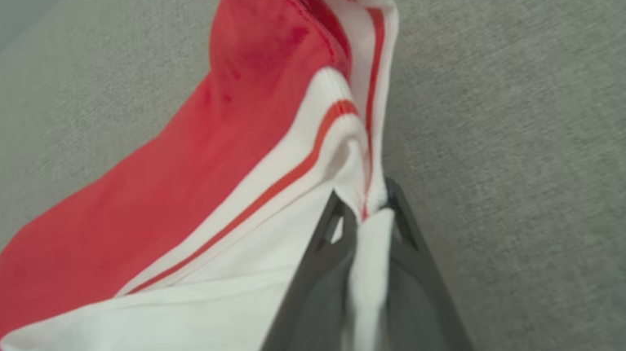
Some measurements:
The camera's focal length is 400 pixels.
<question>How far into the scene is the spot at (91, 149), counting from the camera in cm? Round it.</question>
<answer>18 cm</answer>
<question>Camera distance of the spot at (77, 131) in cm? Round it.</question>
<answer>19 cm</answer>
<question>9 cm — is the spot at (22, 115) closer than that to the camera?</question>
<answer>No</answer>
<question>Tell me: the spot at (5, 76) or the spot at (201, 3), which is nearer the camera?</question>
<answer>The spot at (201, 3)</answer>
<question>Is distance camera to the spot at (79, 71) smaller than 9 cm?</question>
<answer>No</answer>
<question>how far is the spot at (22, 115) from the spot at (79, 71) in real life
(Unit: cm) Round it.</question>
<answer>4 cm</answer>
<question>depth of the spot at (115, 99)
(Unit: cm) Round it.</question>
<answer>18 cm</answer>
